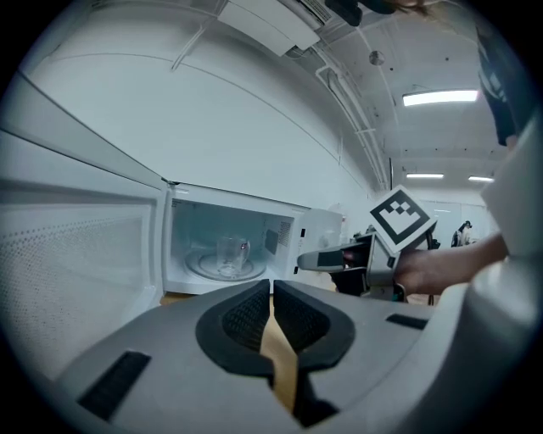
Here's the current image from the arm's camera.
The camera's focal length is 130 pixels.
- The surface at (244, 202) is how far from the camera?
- 10.7 in.
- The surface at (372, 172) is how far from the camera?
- 135.8 in.
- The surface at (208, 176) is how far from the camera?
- 34.0 in.
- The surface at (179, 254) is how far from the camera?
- 12.9 in.
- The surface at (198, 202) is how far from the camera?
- 9.4 in.
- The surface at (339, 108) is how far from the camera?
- 82.4 in.
